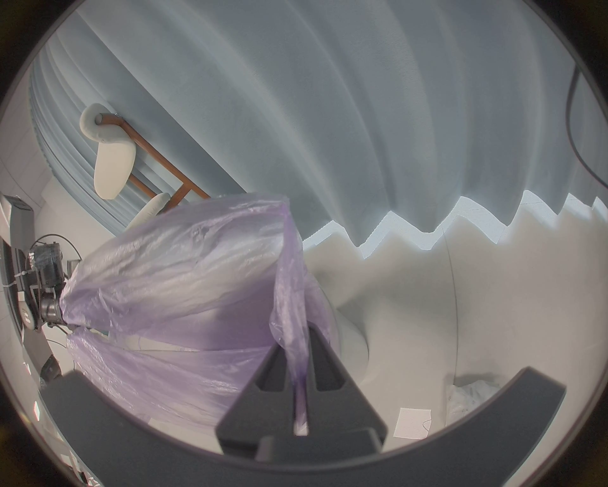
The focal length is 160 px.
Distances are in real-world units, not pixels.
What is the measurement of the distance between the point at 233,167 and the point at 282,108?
0.205m

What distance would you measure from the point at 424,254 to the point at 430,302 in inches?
4.45

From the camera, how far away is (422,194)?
25.7 cm

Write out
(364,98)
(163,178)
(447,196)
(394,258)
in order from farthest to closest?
(163,178) → (394,258) → (447,196) → (364,98)

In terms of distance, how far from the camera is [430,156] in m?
0.186

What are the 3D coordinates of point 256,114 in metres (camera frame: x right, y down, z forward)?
(-0.099, -0.276, 0.285)

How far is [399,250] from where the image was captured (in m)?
0.372

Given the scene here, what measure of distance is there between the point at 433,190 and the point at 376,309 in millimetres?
264

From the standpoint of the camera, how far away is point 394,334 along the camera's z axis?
27.7 cm

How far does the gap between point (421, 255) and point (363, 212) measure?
0.572 ft

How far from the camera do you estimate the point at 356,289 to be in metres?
0.379

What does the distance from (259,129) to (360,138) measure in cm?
21.3

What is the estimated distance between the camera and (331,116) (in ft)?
0.732

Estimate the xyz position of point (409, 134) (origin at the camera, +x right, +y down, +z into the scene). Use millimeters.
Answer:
(159, -164, 189)

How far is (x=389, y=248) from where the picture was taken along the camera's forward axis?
0.391 m

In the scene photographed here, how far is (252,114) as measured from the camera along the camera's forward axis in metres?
0.282

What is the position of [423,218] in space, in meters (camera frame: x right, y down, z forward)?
(0.256, -0.055, 0.299)

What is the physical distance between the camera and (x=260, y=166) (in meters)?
0.357

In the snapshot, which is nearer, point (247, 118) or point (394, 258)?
point (247, 118)

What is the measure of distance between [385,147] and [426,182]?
0.323 ft

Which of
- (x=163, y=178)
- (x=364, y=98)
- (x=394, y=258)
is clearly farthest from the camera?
(x=163, y=178)

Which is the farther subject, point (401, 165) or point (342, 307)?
point (342, 307)

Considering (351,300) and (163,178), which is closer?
(351,300)
